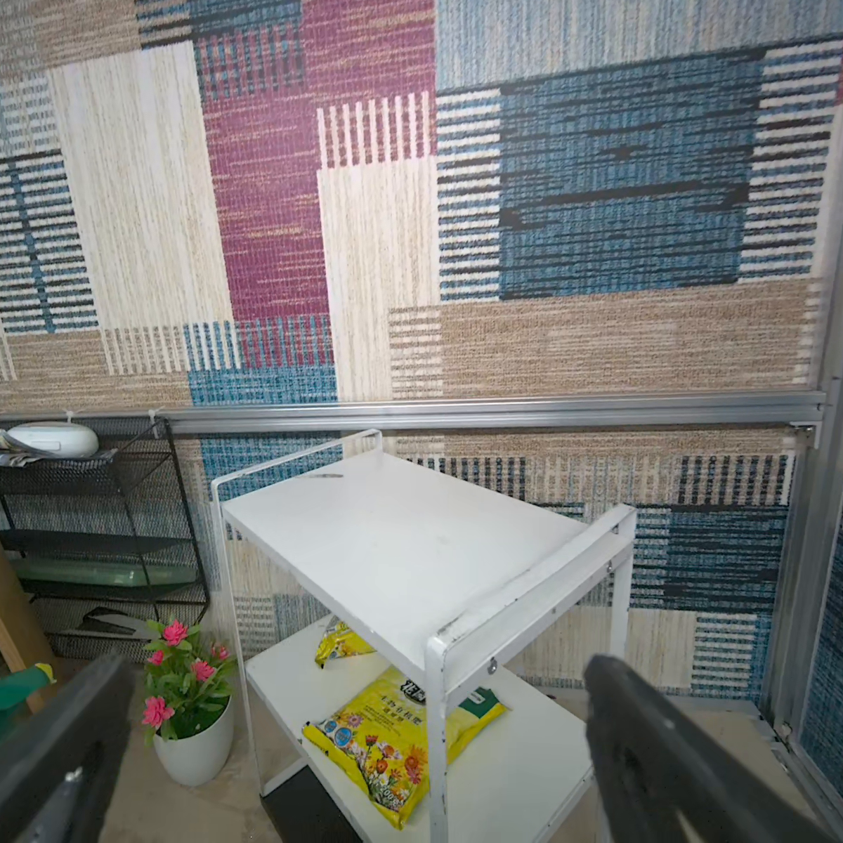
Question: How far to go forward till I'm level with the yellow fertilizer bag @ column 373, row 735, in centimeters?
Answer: 18.5 cm

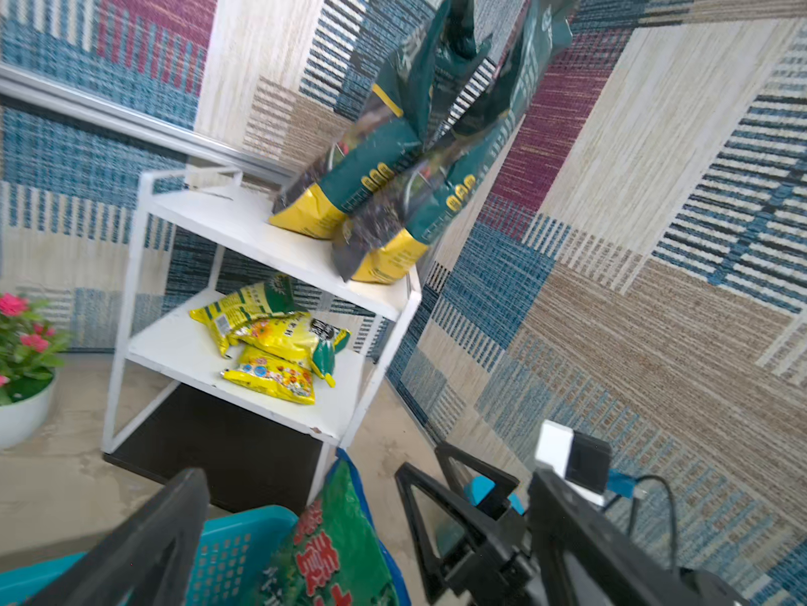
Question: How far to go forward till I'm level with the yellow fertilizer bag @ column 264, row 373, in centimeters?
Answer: 26.3 cm

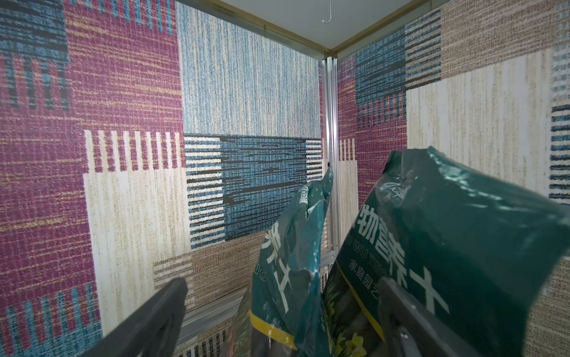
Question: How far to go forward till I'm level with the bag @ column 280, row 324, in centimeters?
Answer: 3.7 cm

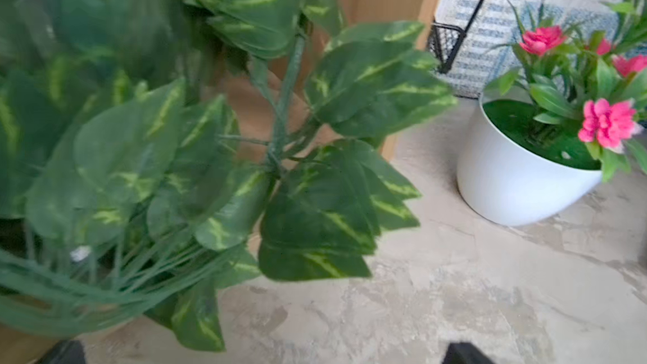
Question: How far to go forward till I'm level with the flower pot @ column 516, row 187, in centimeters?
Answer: 18.4 cm

